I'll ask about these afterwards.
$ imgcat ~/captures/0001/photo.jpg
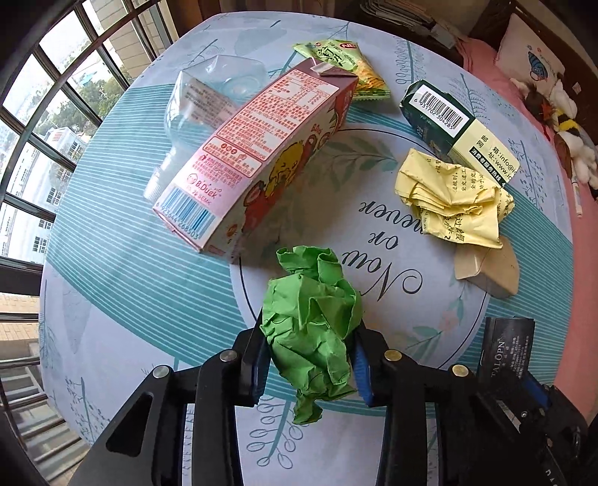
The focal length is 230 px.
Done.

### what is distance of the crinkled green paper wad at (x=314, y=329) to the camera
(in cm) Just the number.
8.7

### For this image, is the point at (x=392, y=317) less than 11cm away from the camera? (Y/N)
N

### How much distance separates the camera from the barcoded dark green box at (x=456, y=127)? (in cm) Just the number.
10.7

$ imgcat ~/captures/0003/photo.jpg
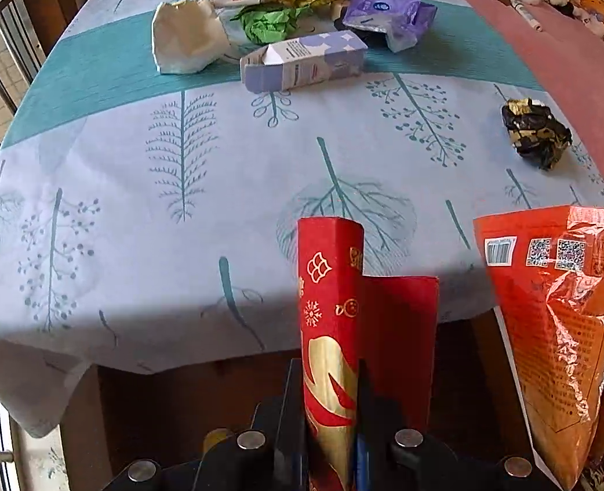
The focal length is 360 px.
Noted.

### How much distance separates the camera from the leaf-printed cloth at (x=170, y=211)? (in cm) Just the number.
23.4

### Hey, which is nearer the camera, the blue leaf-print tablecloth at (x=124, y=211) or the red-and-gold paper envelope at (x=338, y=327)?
red-and-gold paper envelope

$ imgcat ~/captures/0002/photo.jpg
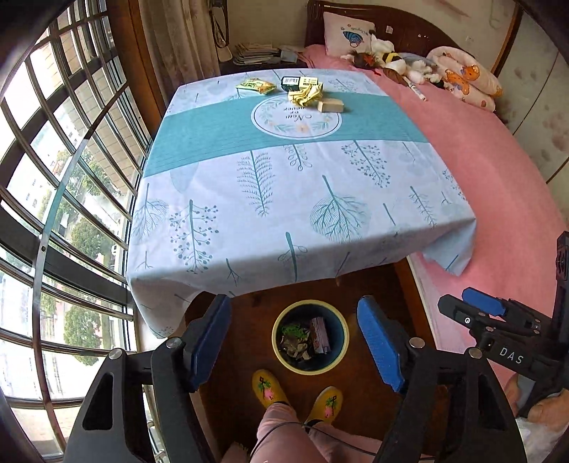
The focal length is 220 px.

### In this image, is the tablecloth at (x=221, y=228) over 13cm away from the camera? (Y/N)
Y

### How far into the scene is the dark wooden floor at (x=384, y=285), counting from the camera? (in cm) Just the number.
92.4

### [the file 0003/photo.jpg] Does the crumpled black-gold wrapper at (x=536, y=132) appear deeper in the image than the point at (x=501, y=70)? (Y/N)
N

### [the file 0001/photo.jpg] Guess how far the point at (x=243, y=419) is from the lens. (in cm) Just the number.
11.8

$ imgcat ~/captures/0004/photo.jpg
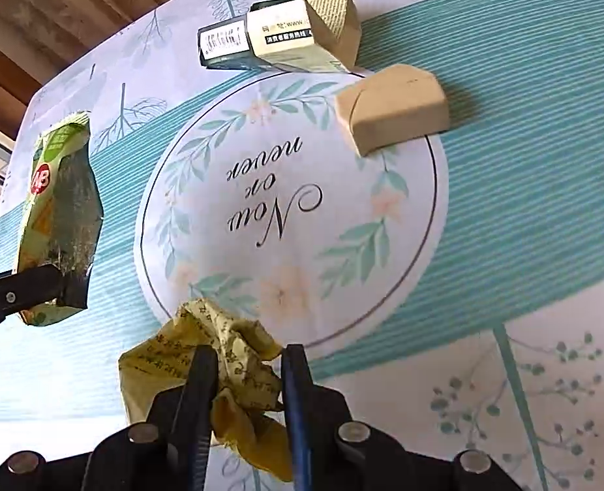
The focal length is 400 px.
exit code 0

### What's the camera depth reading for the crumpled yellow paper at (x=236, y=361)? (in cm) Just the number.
11.1

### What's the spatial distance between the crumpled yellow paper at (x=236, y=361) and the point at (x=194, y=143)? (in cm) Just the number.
19.5

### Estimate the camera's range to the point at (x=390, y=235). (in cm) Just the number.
19.1

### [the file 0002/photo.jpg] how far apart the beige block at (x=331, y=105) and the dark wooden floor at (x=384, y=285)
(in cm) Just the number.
78.4

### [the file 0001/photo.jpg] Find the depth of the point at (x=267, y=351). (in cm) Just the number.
9.1

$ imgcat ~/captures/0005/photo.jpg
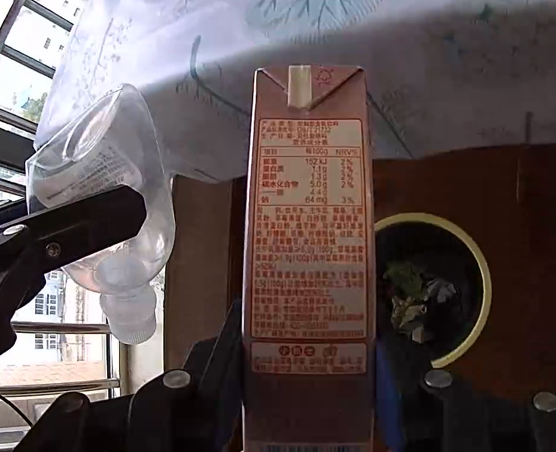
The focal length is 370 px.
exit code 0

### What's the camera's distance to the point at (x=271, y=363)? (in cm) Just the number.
9.6

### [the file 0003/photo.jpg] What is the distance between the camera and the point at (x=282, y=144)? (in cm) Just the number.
26.3

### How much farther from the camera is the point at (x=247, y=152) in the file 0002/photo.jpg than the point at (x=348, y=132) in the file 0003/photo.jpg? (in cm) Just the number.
9.2

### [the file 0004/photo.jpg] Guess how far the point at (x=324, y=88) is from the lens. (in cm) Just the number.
24.3

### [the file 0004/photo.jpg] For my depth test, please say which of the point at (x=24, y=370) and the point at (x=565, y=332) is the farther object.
point at (x=24, y=370)

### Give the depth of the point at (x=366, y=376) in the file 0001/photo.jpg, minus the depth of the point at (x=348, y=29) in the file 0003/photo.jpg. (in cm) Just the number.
-26.0

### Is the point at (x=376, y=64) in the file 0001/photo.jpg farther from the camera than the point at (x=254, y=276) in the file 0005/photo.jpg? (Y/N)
Y

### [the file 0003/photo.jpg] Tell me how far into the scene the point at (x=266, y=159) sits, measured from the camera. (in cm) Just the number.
25.6

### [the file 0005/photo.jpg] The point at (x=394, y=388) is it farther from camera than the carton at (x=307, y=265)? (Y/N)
N

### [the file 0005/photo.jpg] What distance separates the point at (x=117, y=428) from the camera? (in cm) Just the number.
6.7

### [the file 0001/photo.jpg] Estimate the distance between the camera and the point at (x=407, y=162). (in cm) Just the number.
11.6

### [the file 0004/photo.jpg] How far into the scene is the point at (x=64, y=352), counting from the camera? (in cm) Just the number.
23.9

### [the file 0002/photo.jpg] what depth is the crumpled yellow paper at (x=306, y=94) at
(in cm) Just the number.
40.6

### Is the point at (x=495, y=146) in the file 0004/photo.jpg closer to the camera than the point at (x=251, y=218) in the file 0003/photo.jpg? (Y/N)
Y

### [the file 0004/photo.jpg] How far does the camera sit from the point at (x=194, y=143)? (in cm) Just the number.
26.7

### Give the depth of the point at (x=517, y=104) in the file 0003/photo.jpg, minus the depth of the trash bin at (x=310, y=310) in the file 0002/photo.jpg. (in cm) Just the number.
-44.8

